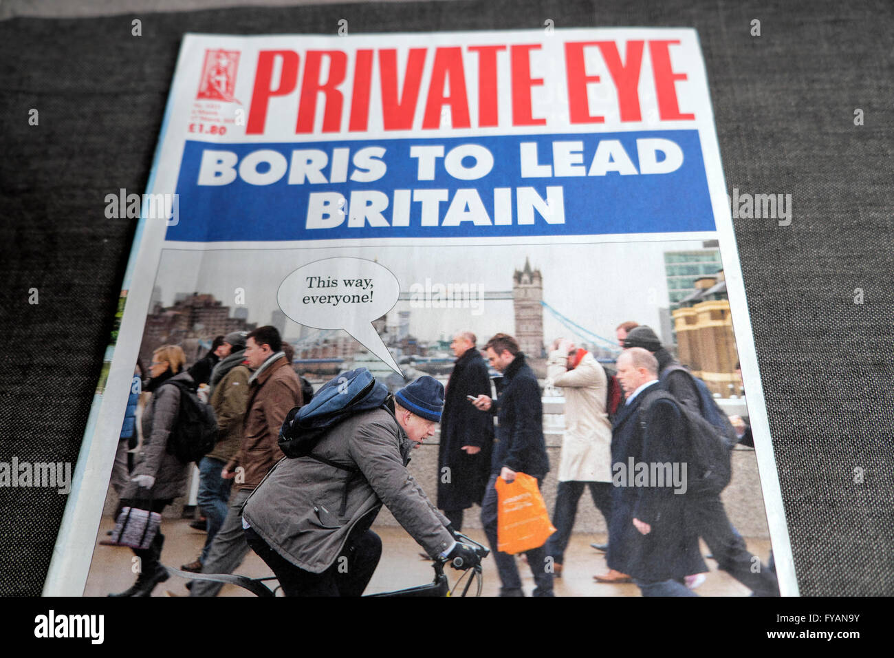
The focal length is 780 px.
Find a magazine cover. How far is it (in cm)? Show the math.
Pixel: (437, 331)
Edge pixels: (104, 374), (742, 294)
Apparent size = √((742 - 104)² + (374 - 294)²) = 643 px
Real size ≈ 21.2 cm
Depth = focal length × real size / apparent size = 780 × 21.2 / 643 = 25.7 cm
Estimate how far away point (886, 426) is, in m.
0.246
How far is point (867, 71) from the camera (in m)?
0.306
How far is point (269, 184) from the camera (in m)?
0.289
